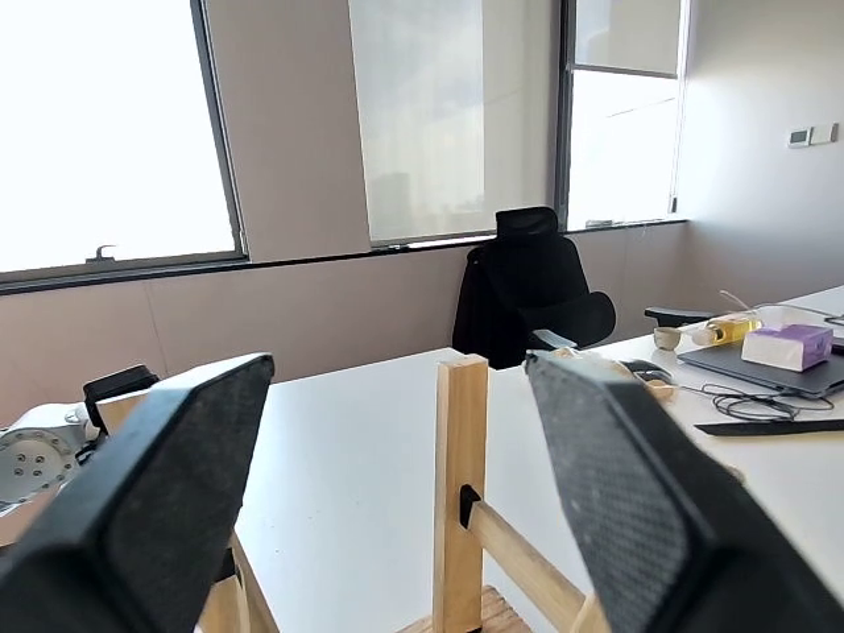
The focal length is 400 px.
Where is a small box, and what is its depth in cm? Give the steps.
Location: (795, 348)
Edges: (785, 368), (789, 326)
Size in the image = sqrt((789 - 785)^2 + (368 - 326)^2) = 42 px
True size: about 7.8 cm
Depth = focal length * true size / size in the image = 400 * 7.8 / 42 = 74.3 cm
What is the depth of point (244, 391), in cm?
8.9
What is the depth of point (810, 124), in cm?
162.1
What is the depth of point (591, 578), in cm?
7.6
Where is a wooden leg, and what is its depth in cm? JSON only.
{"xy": [462, 586], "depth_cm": 28.0}
